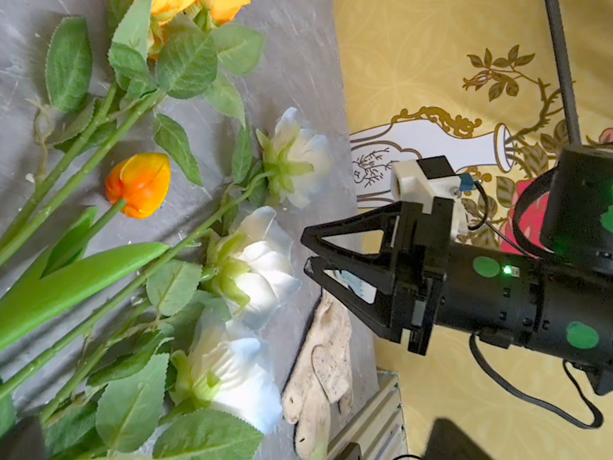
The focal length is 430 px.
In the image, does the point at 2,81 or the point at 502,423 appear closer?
the point at 2,81

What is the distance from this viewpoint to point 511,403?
2.230 ft

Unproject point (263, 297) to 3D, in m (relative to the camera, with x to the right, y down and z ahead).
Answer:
(-0.032, 0.043, 0.300)

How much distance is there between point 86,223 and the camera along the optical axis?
0.743 ft

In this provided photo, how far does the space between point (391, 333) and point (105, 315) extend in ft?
0.654

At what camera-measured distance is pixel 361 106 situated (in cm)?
75.2

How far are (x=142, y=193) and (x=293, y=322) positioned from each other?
24.7 centimetres

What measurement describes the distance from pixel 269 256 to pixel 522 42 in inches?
21.79

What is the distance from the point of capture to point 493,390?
2.257 ft

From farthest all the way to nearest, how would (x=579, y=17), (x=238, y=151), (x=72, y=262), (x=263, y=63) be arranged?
(x=579, y=17)
(x=263, y=63)
(x=238, y=151)
(x=72, y=262)

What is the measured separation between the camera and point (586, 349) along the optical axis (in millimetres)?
292

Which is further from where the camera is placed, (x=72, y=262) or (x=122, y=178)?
(x=122, y=178)

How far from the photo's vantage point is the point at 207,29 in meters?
0.325

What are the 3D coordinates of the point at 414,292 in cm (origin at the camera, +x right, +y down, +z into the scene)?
(6.7, 3.7, 30.2)

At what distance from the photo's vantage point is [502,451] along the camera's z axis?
2.250ft

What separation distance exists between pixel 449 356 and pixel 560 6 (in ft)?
1.594

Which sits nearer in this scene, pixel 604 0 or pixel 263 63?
pixel 263 63

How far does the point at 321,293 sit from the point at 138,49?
1.121 feet

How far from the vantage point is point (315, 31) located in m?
0.604

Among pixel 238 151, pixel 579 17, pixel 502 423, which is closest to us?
pixel 238 151

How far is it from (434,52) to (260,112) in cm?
39.4

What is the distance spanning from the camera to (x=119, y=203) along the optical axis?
0.237 m

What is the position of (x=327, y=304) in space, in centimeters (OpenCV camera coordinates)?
(1.9, 7.6, 50.4)
